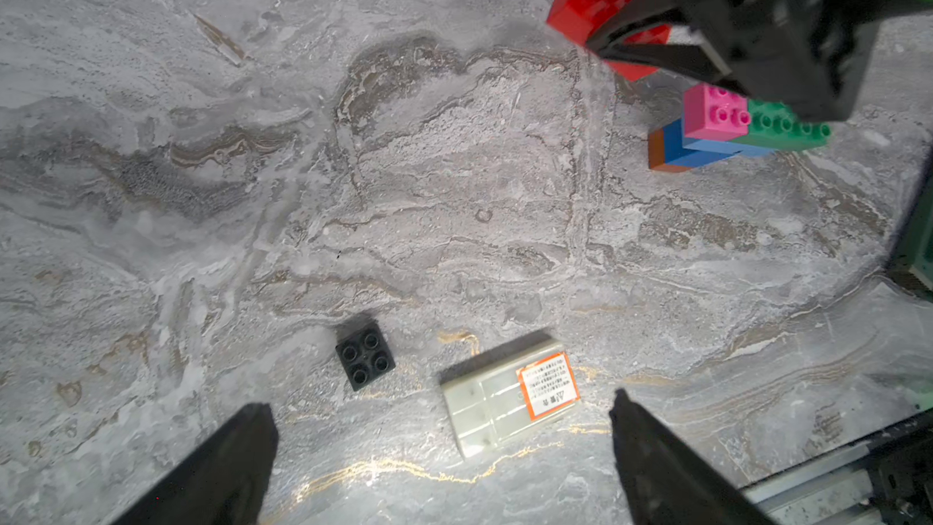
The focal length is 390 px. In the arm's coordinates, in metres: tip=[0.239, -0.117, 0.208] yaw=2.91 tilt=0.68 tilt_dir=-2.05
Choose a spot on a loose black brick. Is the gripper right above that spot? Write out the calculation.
Loose black brick: at (365, 354)
Going straight down, the gripper lands at: (395, 333)
Error right in the image ≈ -0.021 m
Error up in the image ≈ -0.010 m
Image right, in the arm's axes = (cos(yaw), sin(yaw)) = (cos(2.91), sin(2.91)) = (-0.973, 0.230)
Image up, in the arm's axes = (-sin(yaw), cos(yaw)) = (-0.230, -0.973)
Move = error right × image right + error up × image up = -0.021 × (-0.973, 0.230) + (-0.010) × (-0.230, -0.973) = (0.023, 0.005) m
Target = tip + move = (0.239, -0.117) + (0.023, 0.005) = (0.262, -0.112) m
Length of the move = √(0.023² + 0.005²) = 0.024 m
Lined up (within 0.02 m)? 0.024 ≥ 0.02, so no
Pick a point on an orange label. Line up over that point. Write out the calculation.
Orange label: at (551, 386)
Going straight down, the gripper lands at: (395, 333)
Error right in the image ≈ 0.114 m
Error up in the image ≈ -0.037 m
Image right, in the arm's axes = (cos(yaw), sin(yaw)) = (cos(2.91), sin(2.91)) = (-0.973, 0.230)
Image up, in the arm's axes = (-sin(yaw), cos(yaw)) = (-0.230, -0.973)
Move = error right × image right + error up × image up = 0.114 × (-0.973, 0.230) + (-0.037) × (-0.230, -0.973) = (-0.102, 0.062) m
Target = tip + move = (0.239, -0.117) + (-0.102, 0.062) = (0.137, -0.055) m
Length of the move = √((-0.102)² + 0.062²) = 0.119 m
Lined up to begin with (within 0.02 m)? 0.119 ≥ 0.02, so no
